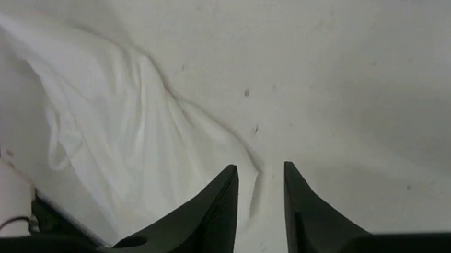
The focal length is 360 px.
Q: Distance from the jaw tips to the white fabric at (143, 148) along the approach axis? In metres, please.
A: 0.128 m.
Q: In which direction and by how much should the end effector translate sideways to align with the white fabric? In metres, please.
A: 0.120 m to the left.
